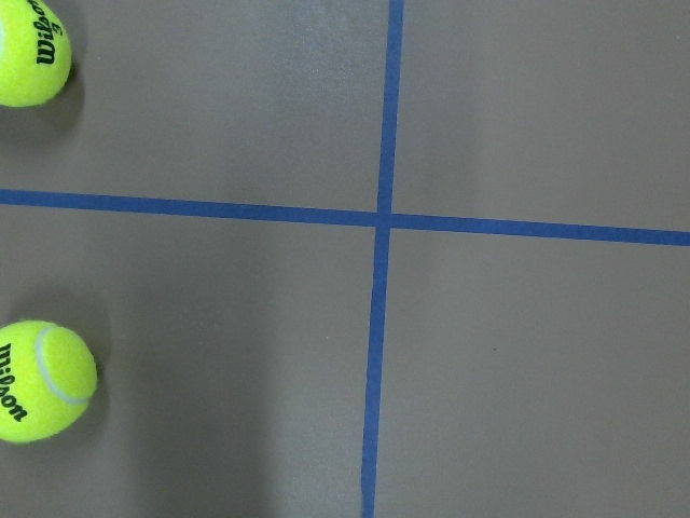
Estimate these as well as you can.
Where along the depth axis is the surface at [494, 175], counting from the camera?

13.5 in.

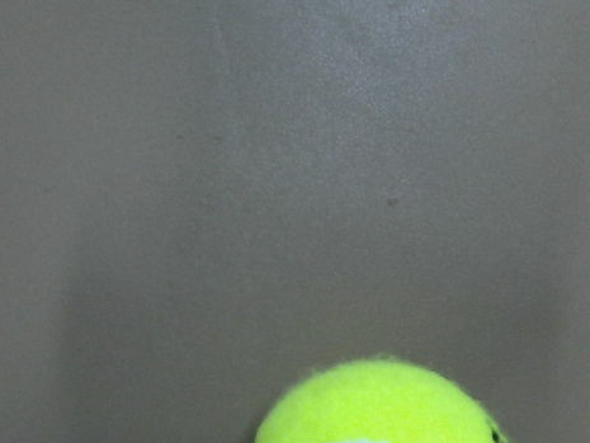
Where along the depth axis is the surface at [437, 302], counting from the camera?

7.1 in.

